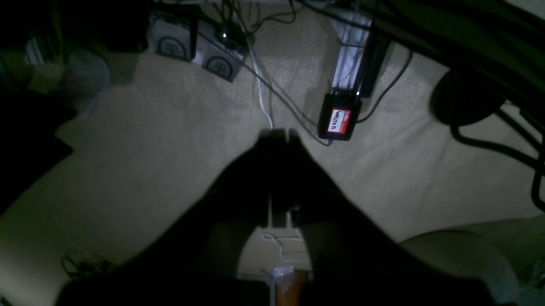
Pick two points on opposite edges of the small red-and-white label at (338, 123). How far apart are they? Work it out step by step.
Actual span ≈ 6.5 cm
Opposite edges: (336, 132), (342, 109)
Span in the image = √((342 - 336)² + (132 - 109)²) = 24 px
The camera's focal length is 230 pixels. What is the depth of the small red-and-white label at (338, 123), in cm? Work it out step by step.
Distance from the camera = focal length × actual span / span in the image = 230 × 6.5 / 24 = 62.3 cm
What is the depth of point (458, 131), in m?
0.708
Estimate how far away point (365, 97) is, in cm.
61.7
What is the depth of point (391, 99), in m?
0.665
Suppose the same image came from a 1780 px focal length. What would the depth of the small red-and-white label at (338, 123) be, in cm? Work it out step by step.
Distance from the camera = focal length × actual span / span in the image = 1780 × 6.5 / 24 = 482.1 cm
